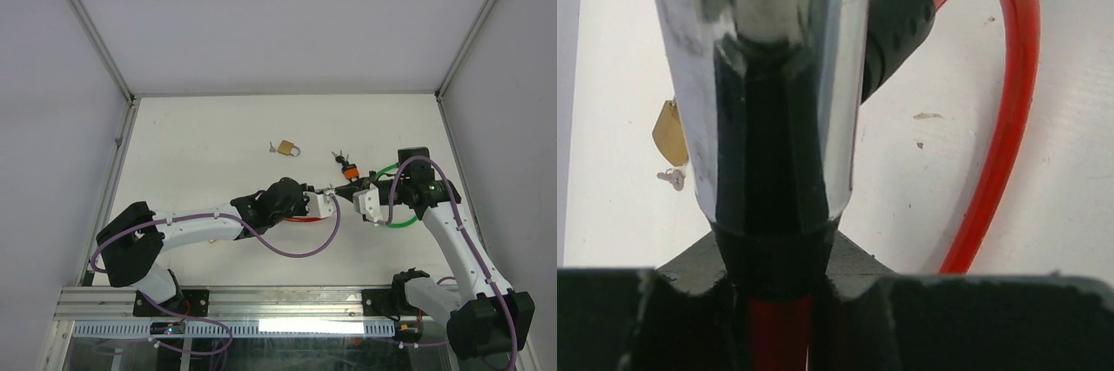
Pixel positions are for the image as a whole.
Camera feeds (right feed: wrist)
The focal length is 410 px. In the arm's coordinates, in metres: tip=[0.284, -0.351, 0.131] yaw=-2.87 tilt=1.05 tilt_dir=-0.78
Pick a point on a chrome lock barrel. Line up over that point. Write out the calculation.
Chrome lock barrel: at (759, 52)
Spot straight below the gripper: (910, 179)
Offset right in the picture: about 0.063 m, after correcting for the viewing angle (in raw pixels, the point is left of the landing spot)
Offset up in the picture: about 0.033 m
Picture right, in the arm's axes = (cos(yaw), sin(yaw)) = (cos(-2.87), sin(-2.87)) = (-0.963, -0.268)
Picture up, in the arm's axes = (-sin(yaw), cos(yaw)) = (0.268, -0.963)
Move = offset right * picture right + offset up * picture up = 0.063 * (-0.963, -0.268) + 0.033 * (0.268, -0.963) = (-0.052, -0.049) m
Goal = tip + move = (0.284, -0.351) + (-0.052, -0.049) = (0.232, -0.400) m
Length of the move = sqrt((-0.052)^2 + (-0.049)^2) = 0.071 m
Lined up already (within 0.02 m)? 0.071 >= 0.02, so no
